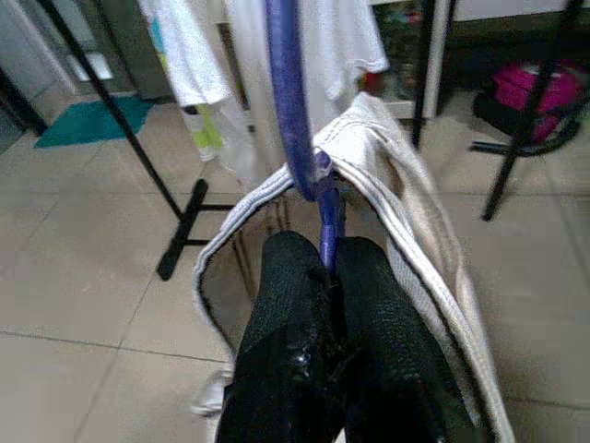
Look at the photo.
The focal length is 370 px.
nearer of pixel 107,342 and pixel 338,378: pixel 338,378
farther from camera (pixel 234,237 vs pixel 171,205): pixel 171,205
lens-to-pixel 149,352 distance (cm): 88.0
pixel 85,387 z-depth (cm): 86.4
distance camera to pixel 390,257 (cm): 9.4
